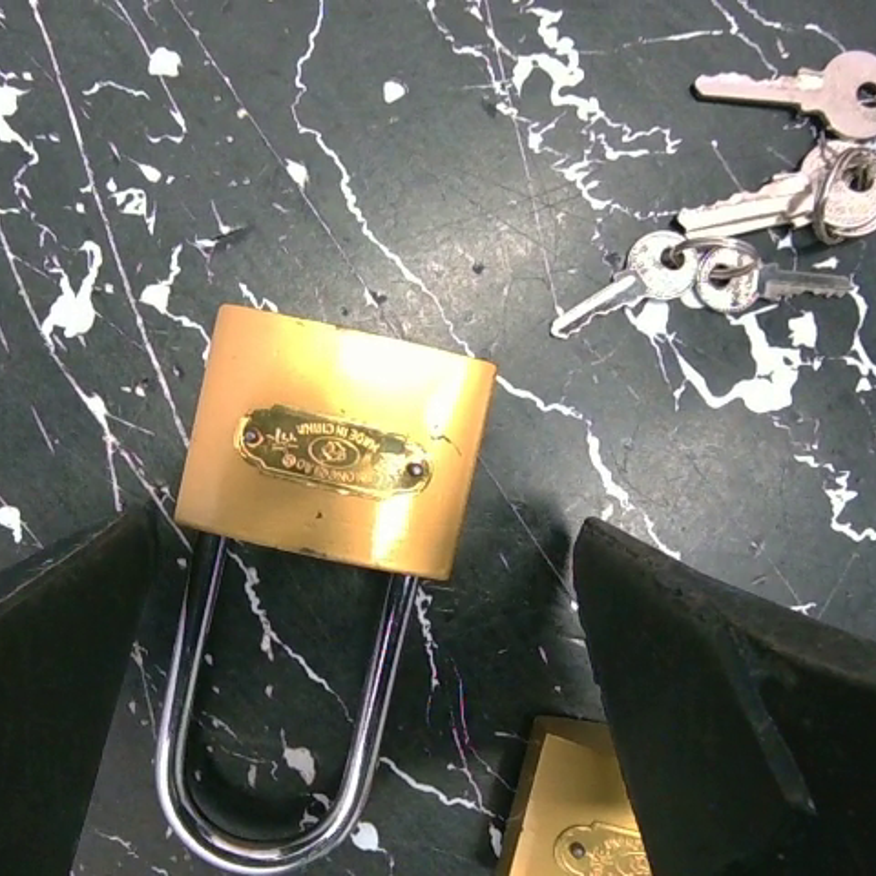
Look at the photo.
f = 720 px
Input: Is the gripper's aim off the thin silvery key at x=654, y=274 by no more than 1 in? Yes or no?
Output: no
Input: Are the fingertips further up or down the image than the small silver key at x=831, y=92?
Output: The fingertips are further down in the image.
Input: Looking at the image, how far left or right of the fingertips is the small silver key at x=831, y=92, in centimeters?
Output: Should be 10.2 cm right.
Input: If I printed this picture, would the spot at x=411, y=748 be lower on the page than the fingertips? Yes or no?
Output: Yes.
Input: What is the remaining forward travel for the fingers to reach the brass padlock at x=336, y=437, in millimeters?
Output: 8 mm from the fingertips.
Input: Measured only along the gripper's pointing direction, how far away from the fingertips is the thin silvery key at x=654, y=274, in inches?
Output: 1.8 in along the approach axis.
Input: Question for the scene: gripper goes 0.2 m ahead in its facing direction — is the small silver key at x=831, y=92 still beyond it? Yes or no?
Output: no
